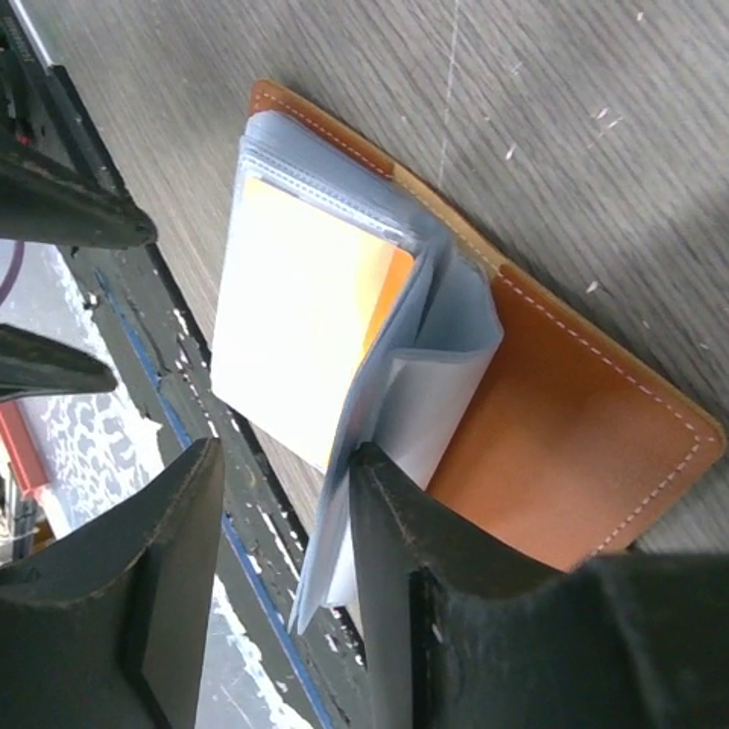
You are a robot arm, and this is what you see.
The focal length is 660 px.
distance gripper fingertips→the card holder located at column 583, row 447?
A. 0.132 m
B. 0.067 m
B.
